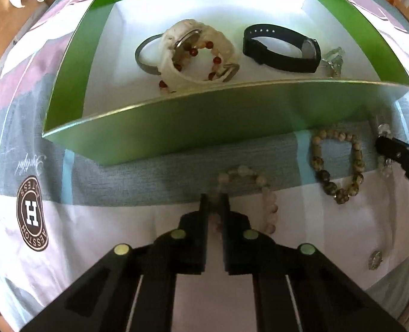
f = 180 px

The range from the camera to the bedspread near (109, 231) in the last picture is 4.9 in.
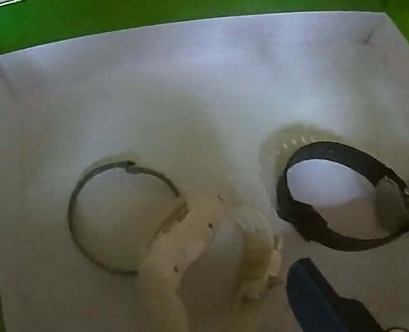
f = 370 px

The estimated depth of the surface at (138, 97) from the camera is 8.3 in.
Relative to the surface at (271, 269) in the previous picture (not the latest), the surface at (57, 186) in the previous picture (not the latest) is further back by 3.1 in.
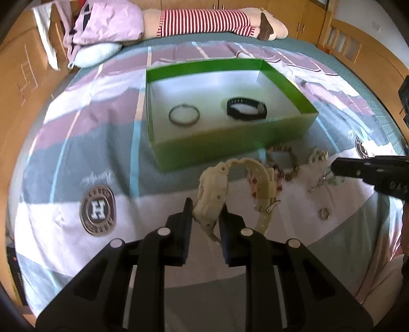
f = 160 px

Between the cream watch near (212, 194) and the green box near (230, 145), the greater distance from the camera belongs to the green box.
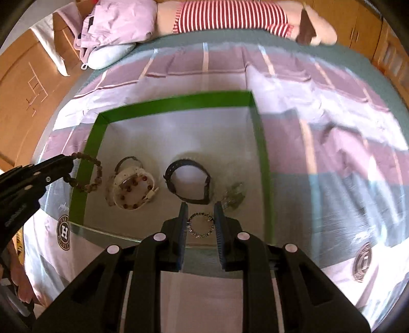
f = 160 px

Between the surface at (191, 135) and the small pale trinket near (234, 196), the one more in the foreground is the small pale trinket near (234, 196).
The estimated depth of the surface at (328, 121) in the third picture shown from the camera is 11.9 in.
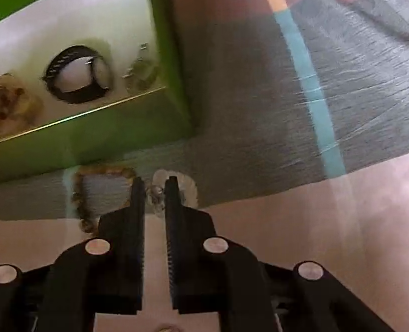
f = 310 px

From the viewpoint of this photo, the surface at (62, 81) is 10.9 in away.
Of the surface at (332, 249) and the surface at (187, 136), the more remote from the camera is the surface at (187, 136).
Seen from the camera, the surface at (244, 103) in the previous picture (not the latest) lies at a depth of 8.9 in.
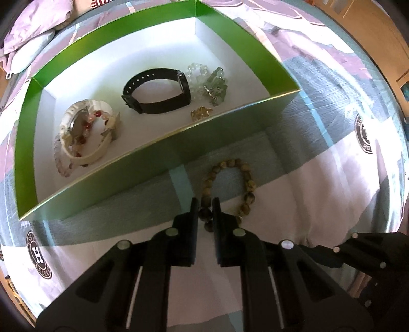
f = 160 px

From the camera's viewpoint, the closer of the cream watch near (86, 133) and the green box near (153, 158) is the green box.
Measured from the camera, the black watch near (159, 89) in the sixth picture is 6.6 in away.
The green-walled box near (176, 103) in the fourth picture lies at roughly 9.2 in from the camera.
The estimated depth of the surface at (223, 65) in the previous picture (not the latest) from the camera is 9.6 in.
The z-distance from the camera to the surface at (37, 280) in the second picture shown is 6.3 in.
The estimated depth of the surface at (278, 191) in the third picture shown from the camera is 8.5 in.
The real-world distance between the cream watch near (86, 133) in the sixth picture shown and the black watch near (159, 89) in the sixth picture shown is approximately 3.9 in.
